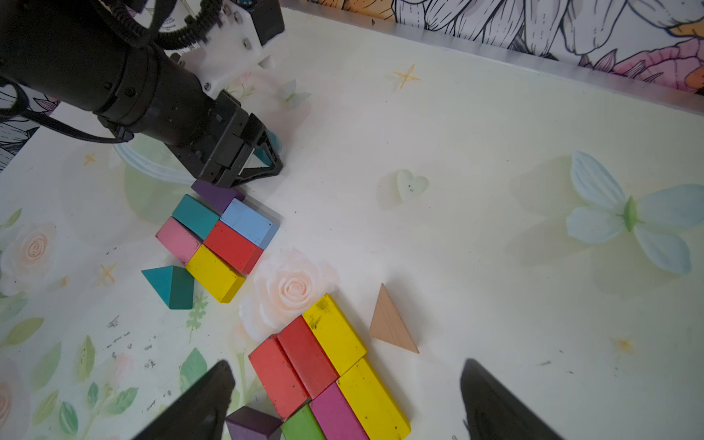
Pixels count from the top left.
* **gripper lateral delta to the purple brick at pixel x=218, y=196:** 5.8 inches to the left.
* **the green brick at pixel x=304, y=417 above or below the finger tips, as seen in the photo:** Below.
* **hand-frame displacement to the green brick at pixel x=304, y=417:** 1.4 inches to the left, 5.2 inches down, 2.2 inches forward.
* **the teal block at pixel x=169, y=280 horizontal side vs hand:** Left.
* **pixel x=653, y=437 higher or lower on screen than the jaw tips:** Lower.
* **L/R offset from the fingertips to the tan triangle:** 1.3 inches to the right.
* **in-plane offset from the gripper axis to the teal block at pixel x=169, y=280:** 7.0 inches to the left, 2.6 inches down.
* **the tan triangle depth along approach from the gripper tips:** 3.2 inches.
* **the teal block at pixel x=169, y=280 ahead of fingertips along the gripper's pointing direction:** 5.4 inches.
